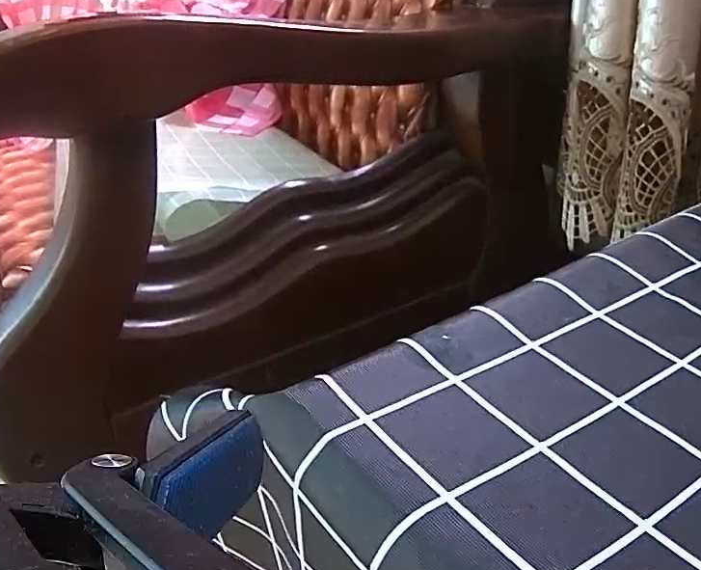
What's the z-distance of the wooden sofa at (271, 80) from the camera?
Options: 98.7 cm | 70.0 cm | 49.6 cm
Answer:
49.6 cm
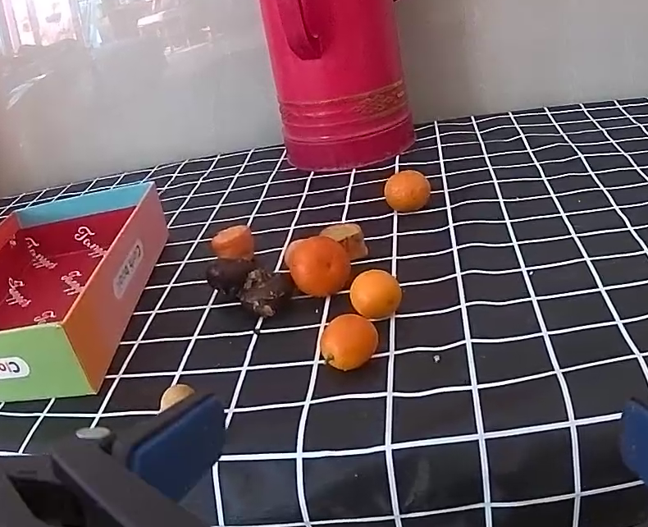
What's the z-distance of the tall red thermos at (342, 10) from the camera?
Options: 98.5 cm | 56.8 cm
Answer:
56.8 cm
